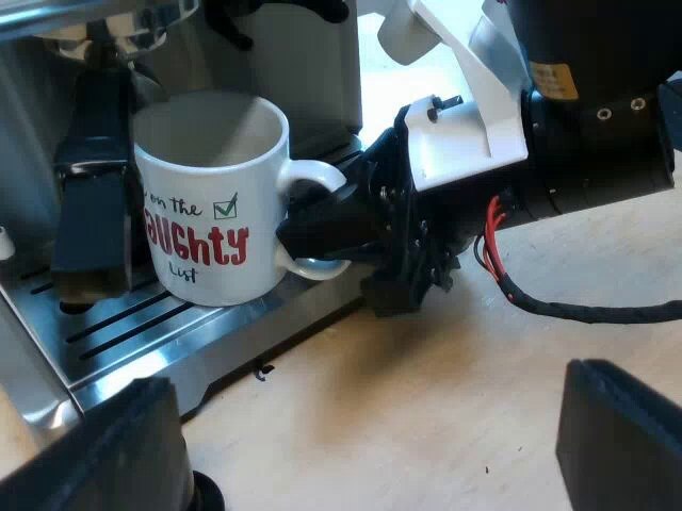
Q1. What depth does the camera see the spot at (553, 46) at?
A1. roughly 23.4 cm

Q2. Distance between the white mug at (213, 202) and the dark holder handle at (90, 202) please
A2. roughly 10.9 cm

Q3. Judging from the image, how far is the spot at (83, 143) from the spot at (239, 492)?
A3. roughly 20.4 cm

Q4. I'd like the distance from the camera to the white mug at (213, 202).
A4. roughly 31.4 cm

Q5. Estimate how far from the lens the spot at (489, 79) is.
A5. roughly 25.9 cm

